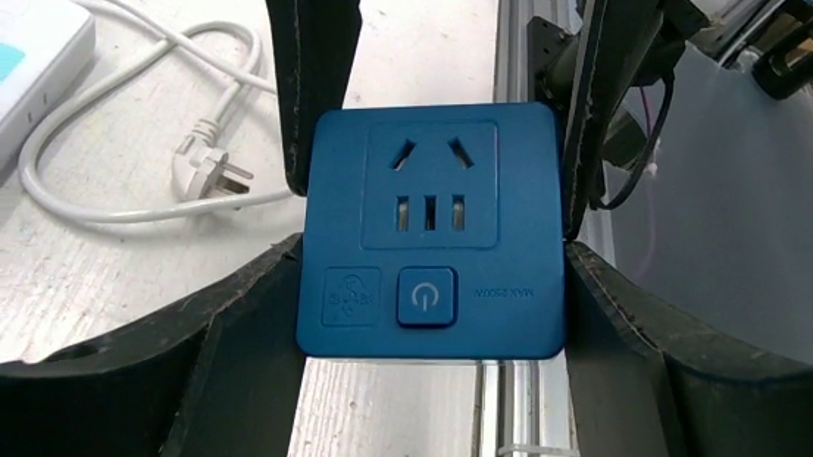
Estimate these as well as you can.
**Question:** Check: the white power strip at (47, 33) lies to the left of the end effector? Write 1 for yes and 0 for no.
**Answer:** 1

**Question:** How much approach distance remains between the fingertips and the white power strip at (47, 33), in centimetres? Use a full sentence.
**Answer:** In the gripper's forward direction, the gap from the tips to the white power strip at (47, 33) measures 15.1cm.

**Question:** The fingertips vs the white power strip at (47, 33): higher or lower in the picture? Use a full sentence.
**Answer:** In the picture, the fingertips appear lower than the white power strip at (47, 33).

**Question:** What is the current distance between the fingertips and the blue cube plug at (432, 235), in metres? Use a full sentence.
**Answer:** The blue cube plug at (432, 235) is located 0.023m from the end effector's fingertips.

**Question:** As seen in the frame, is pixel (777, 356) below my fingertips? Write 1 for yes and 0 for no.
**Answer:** 1.

